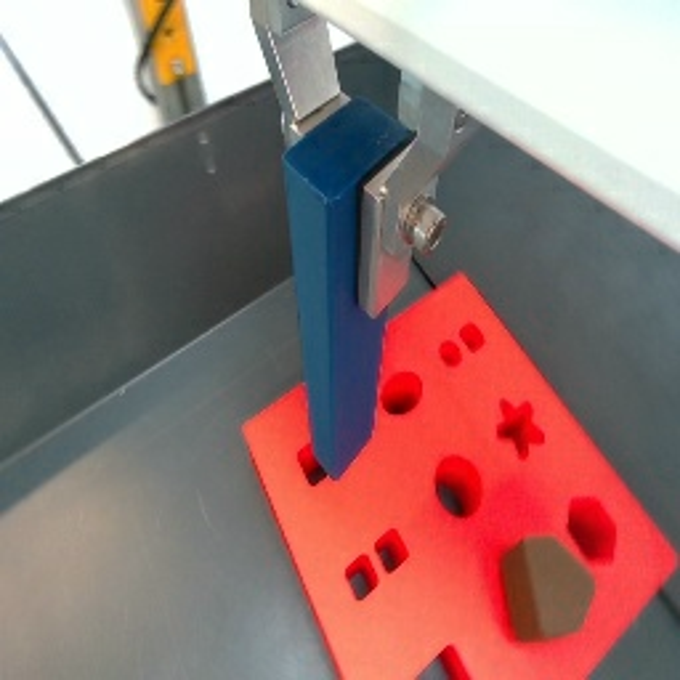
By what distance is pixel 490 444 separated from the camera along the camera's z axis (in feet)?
1.05

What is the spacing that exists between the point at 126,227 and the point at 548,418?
0.36m

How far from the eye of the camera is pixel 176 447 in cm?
36.7

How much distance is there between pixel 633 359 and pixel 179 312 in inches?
15.53

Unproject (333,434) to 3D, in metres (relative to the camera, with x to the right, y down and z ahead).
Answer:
(0.001, 0.034, 0.201)

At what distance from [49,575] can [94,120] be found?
0.29 meters

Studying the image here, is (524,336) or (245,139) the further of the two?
(524,336)

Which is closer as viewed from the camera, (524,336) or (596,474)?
(596,474)

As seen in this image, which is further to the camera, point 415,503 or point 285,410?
point 285,410

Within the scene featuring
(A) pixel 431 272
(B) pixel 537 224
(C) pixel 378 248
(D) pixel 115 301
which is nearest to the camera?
(C) pixel 378 248

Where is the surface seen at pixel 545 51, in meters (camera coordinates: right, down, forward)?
(0.034, -0.034, 0.065)

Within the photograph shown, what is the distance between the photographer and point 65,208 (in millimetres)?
302

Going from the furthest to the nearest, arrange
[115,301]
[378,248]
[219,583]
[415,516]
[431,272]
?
[431,272], [115,301], [219,583], [415,516], [378,248]

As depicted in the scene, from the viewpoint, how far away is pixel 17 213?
0.29m

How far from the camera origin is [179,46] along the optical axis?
34.3 cm

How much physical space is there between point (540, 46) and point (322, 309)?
0.293 ft

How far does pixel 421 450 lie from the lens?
31.8 cm

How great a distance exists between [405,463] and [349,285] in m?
0.20

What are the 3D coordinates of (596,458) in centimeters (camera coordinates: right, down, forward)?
(20.4, 6.9, 31.7)

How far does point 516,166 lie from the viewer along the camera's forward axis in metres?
0.39

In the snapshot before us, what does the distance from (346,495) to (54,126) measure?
1.064 ft

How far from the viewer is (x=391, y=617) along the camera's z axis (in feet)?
0.88

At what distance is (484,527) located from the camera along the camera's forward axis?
0.29m
